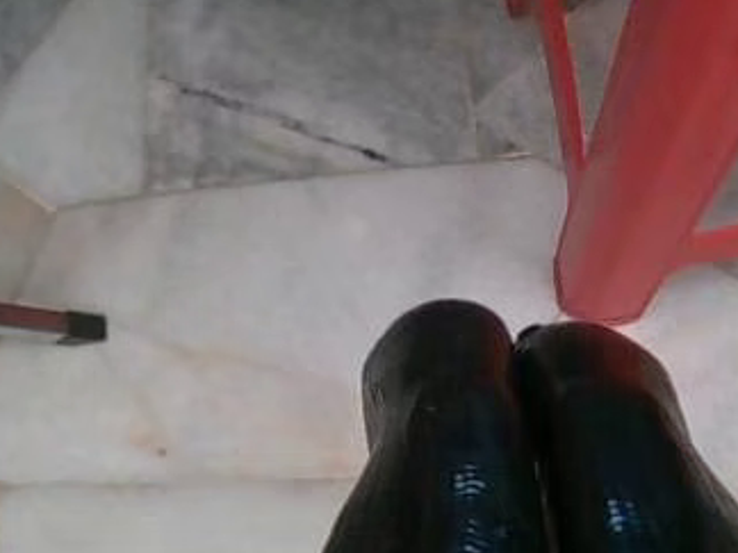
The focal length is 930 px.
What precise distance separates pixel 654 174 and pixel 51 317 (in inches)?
18.46

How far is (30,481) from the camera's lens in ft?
2.392

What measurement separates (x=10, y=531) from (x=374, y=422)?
0.711 meters

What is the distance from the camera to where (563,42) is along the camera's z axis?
66.6cm

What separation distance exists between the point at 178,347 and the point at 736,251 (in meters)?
0.427

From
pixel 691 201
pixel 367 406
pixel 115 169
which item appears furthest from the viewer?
pixel 115 169

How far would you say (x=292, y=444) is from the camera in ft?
2.316

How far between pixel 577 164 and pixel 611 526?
0.614m

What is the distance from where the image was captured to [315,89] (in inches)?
31.96

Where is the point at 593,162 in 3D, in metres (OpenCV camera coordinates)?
(0.141, -0.071, 0.571)

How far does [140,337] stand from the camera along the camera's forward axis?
753 millimetres

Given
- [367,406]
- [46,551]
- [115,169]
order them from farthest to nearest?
[115,169], [46,551], [367,406]

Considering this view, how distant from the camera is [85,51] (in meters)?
0.860

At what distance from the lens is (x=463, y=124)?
780mm

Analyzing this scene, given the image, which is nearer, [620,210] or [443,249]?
[620,210]

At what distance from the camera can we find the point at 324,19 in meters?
0.835

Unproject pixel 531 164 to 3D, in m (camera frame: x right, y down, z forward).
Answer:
(0.135, -0.092, 0.757)

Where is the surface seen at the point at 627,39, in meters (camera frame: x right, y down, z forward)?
(0.137, -0.125, 0.478)

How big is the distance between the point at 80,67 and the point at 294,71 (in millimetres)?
199

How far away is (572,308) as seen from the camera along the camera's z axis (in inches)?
27.53

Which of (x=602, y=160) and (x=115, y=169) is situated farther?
(x=115, y=169)

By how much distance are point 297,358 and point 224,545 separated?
148mm

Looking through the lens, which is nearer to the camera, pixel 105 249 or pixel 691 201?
pixel 691 201
